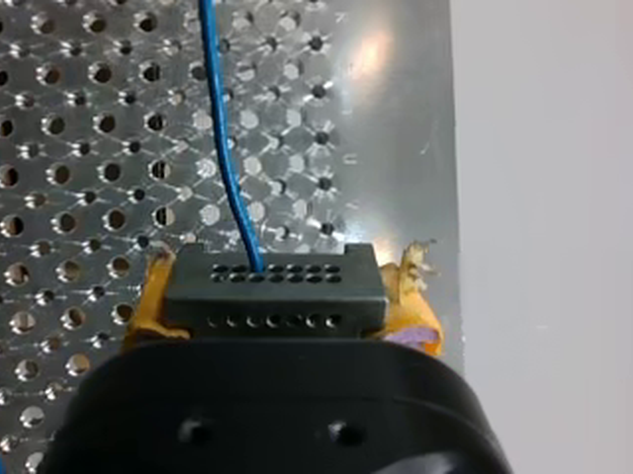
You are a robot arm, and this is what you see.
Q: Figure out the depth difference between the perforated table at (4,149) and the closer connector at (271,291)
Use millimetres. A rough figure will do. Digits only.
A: 120
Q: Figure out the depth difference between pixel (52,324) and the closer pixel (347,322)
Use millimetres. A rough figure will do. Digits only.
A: 126
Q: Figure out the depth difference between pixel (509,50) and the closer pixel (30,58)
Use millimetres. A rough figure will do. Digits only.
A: 48
